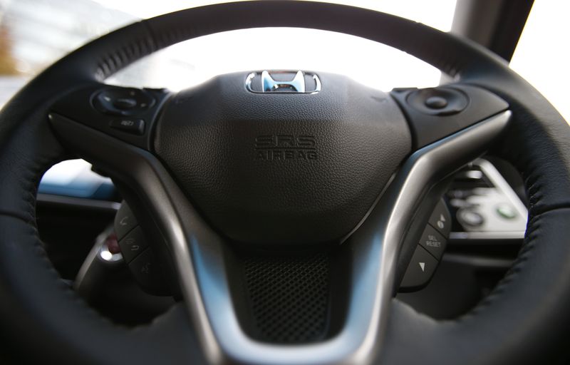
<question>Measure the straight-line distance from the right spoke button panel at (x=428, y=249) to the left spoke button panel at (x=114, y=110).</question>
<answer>approx. 23.2 centimetres</answer>
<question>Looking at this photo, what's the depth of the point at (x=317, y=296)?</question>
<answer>approx. 39.0 centimetres</answer>
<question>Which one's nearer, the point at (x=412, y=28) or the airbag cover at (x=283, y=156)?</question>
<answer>the airbag cover at (x=283, y=156)</answer>
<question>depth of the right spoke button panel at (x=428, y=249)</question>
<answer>approx. 44.5 centimetres</answer>
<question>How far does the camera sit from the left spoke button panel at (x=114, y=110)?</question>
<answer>approx. 46.2 centimetres</answer>
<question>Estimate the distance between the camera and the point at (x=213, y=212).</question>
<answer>approx. 41.8 centimetres</answer>
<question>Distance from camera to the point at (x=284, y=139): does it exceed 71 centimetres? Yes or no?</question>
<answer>no</answer>
